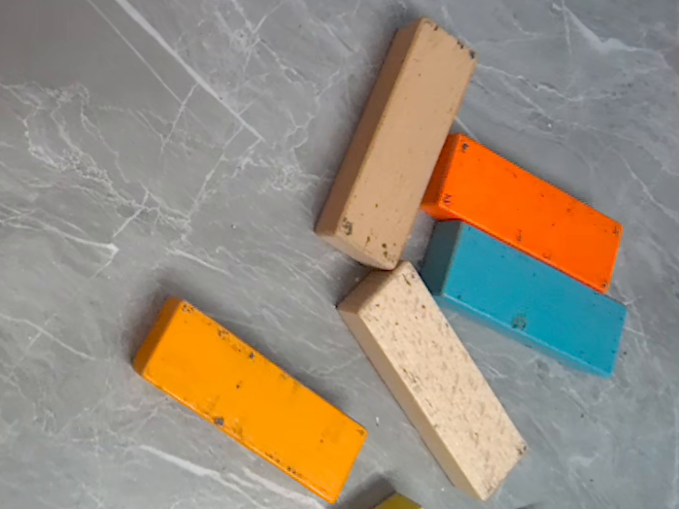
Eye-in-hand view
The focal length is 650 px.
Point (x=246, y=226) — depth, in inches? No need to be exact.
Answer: Approx. 10 in
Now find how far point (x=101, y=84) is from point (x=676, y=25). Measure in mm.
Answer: Approx. 279 mm
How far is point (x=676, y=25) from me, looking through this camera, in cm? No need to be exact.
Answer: Approx. 37 cm
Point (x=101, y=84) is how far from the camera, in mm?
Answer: Approx. 212 mm
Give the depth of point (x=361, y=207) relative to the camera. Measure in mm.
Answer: Approx. 256 mm
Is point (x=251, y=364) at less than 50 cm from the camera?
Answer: Yep
